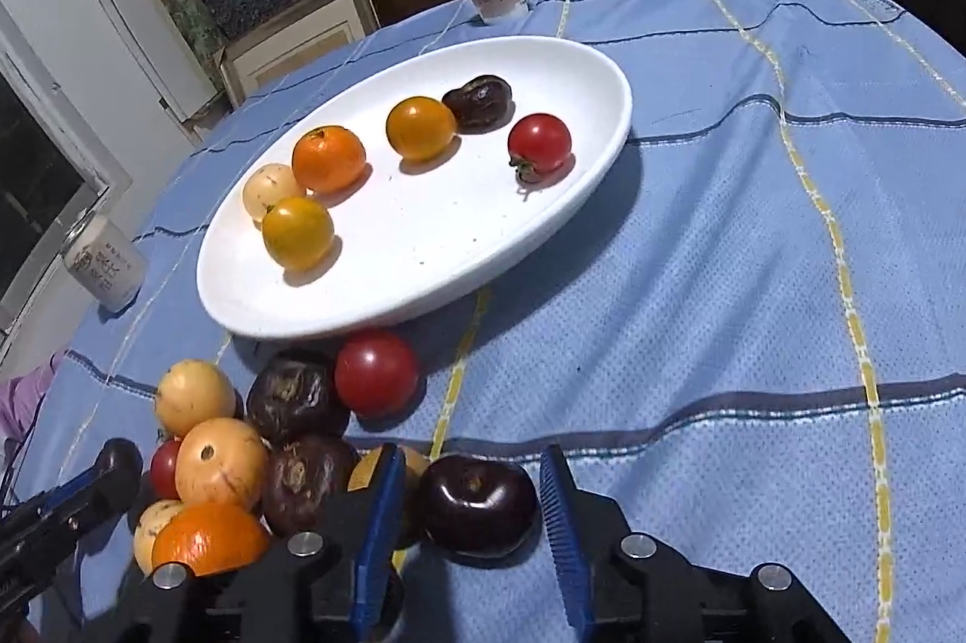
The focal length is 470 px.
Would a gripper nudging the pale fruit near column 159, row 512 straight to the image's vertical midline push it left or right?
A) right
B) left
A) right
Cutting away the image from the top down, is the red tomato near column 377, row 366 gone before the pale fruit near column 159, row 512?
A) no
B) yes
B) yes
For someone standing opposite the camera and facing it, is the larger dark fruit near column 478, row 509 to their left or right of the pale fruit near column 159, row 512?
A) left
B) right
A) left
